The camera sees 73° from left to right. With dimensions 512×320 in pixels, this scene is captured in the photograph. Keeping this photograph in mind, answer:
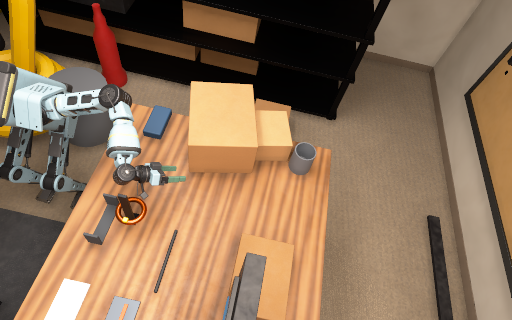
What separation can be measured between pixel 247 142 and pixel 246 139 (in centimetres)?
1.6

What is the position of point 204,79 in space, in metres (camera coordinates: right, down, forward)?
(-0.440, -0.688, 2.962)

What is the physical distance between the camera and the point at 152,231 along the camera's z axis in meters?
1.447

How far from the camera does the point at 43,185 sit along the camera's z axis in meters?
1.823

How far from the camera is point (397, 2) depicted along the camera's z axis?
303.2 cm

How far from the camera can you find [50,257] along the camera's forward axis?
52.54 inches

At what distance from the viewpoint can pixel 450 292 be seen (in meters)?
2.278

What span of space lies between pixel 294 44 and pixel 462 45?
153.6cm

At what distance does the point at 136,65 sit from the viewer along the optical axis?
9.650 feet

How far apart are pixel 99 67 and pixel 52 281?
2.151 meters

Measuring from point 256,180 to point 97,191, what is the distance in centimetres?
71.0

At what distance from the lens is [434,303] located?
2222 millimetres

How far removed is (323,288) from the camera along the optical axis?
2176mm

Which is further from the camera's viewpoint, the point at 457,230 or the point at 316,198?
the point at 457,230

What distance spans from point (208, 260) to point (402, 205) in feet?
5.774

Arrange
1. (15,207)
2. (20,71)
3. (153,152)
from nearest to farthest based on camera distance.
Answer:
(20,71) < (153,152) < (15,207)

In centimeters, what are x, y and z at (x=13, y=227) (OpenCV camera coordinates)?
(-146.9, 40.9, 210.0)

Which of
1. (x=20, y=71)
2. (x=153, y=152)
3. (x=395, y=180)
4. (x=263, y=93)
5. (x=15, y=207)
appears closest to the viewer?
(x=20, y=71)

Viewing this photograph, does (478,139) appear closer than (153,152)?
No

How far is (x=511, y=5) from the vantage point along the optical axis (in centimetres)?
249.4

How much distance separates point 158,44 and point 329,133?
1.642 meters

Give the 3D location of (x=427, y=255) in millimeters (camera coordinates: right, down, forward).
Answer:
(1189, 662, 2403)

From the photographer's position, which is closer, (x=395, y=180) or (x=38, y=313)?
(x=38, y=313)
